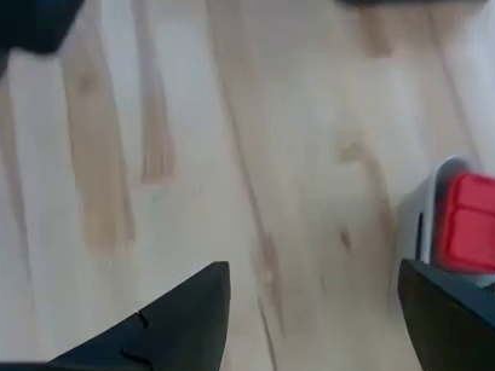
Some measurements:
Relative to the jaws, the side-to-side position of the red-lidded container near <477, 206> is 0.119 m to the right.
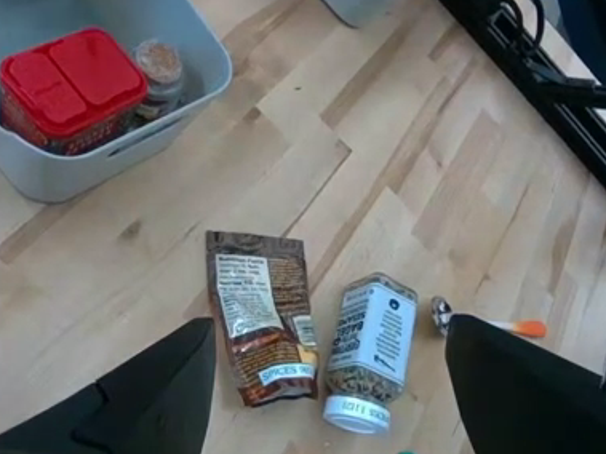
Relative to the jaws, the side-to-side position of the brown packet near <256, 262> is 0.033 m to the left.
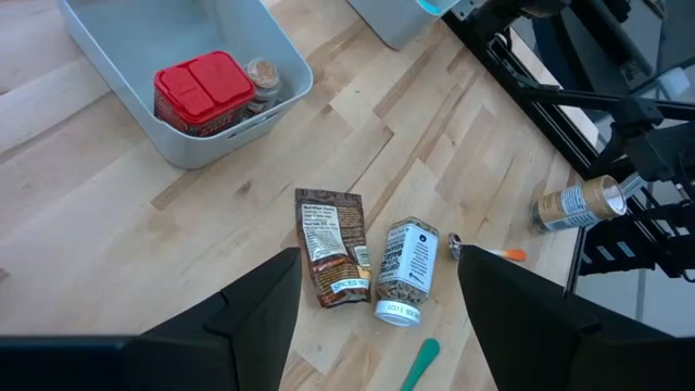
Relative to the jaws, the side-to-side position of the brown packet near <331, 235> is 0.030 m to the left.
